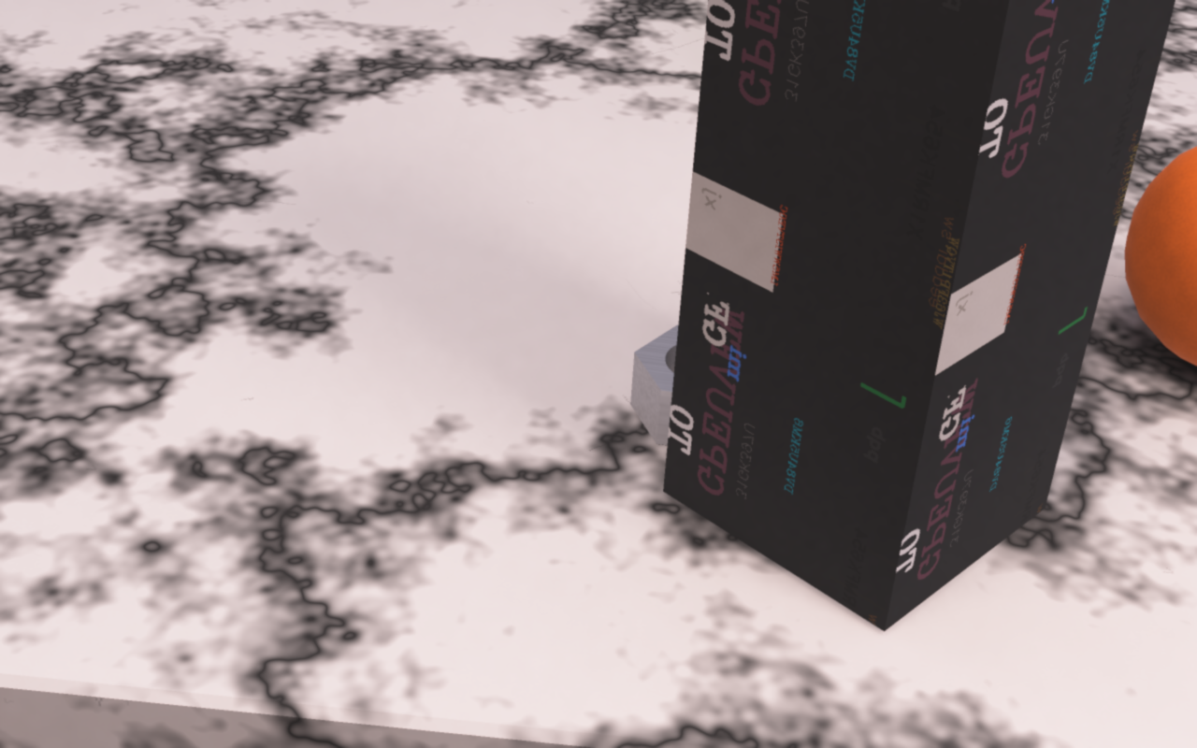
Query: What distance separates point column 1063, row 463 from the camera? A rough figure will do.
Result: 43 centimetres.
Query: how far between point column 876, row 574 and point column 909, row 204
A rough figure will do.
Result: 9 centimetres.
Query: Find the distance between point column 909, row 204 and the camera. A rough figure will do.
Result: 32 centimetres.
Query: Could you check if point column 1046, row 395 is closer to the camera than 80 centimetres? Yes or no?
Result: Yes.
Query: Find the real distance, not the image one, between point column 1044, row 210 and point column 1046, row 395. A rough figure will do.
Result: 6 centimetres.
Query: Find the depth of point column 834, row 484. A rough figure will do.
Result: 36 centimetres.
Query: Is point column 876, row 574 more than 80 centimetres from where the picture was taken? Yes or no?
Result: No.
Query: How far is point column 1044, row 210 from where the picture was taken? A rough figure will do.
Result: 33 centimetres.
